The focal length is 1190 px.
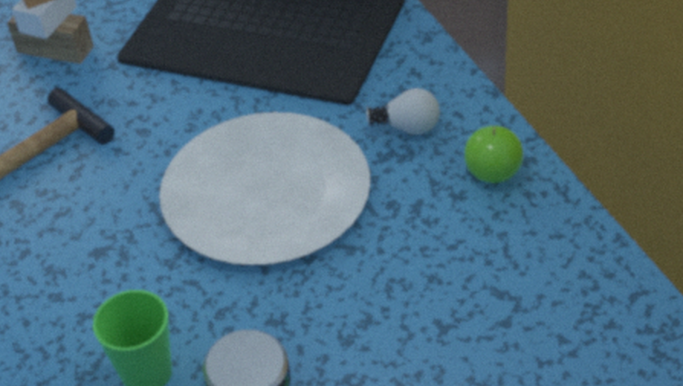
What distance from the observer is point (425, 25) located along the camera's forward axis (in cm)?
157.1

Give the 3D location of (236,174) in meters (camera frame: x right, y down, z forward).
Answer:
(-0.124, -0.022, 1.396)

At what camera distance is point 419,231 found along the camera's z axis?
1.32m

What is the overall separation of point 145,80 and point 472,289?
0.54 meters

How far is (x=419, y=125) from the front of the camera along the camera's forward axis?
1.40 meters

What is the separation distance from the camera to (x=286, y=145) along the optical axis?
4.667 ft

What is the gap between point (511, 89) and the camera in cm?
230.1

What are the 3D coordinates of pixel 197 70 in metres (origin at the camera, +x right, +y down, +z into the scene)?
(-0.185, -0.157, 1.521)

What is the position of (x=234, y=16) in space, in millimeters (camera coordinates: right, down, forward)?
(-144, -239, 1594)

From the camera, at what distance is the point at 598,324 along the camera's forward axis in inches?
48.03

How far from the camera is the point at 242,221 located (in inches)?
52.87

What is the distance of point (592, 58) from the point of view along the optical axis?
1.97 metres

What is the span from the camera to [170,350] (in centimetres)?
118.3
